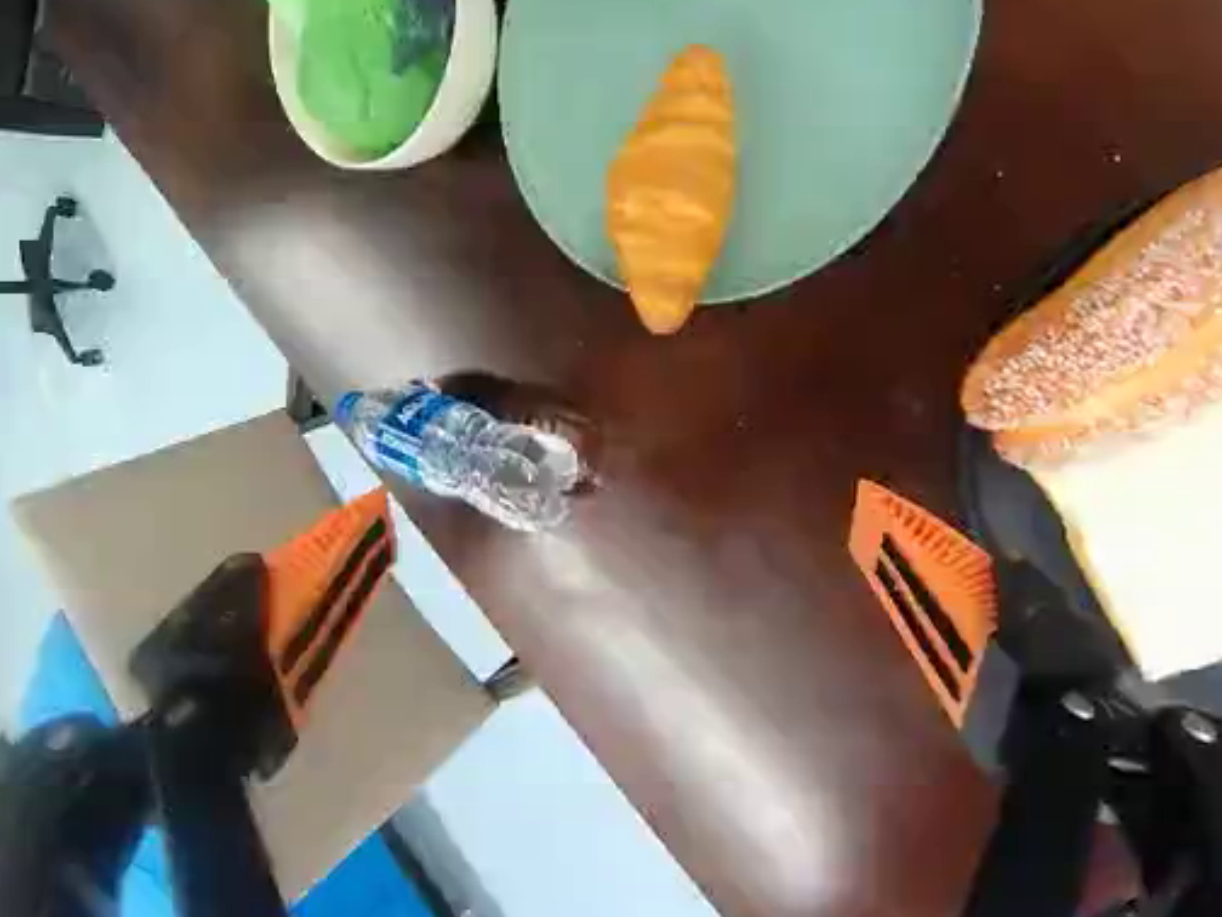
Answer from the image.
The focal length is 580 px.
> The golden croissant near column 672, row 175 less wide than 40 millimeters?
no
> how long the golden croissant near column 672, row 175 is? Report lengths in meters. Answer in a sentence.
At its longest, the golden croissant near column 672, row 175 measures roughly 0.140 meters.
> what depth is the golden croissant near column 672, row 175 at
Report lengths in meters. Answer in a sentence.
From the viewpoint of this photo, the golden croissant near column 672, row 175 is 0.279 meters away.
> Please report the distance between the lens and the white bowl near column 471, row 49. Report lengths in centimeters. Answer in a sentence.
The white bowl near column 471, row 49 sits 32.8 centimeters from the camera.
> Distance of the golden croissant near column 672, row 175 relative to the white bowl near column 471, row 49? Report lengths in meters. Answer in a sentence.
The real-world distance between the white bowl near column 471, row 49 and the golden croissant near column 672, row 175 is approximately 0.150 meters.
